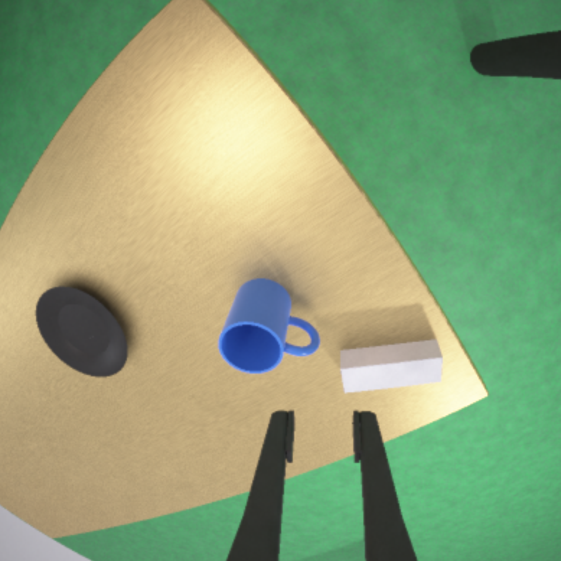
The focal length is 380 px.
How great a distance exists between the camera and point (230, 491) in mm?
666

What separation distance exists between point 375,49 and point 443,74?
0.589ft

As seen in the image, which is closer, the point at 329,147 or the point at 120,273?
the point at 329,147

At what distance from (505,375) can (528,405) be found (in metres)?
0.259

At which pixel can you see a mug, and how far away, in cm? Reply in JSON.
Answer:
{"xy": [255, 342], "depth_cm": 42.3}

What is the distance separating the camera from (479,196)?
0.946 m

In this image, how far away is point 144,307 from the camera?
1.519 ft

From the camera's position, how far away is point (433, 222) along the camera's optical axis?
3.299 ft

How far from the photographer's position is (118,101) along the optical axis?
34.1 centimetres

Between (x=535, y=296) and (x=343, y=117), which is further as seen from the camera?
(x=535, y=296)

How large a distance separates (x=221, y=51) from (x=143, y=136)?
11.5 cm

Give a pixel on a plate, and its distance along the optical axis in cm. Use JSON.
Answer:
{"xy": [81, 332], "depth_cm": 49.3}

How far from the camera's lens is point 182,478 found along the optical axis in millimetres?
662

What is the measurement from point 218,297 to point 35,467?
0.795 m

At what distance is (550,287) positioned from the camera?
1.039m

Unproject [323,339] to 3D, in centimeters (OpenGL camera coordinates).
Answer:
(5.2, -7.1, -45.5)

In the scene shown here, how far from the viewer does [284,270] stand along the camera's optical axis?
16.36 inches

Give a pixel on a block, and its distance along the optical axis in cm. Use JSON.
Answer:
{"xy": [391, 365], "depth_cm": 41.9}

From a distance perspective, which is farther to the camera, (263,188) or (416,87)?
(416,87)

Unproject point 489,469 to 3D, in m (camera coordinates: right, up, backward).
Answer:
(1.045, -0.933, -1.540)
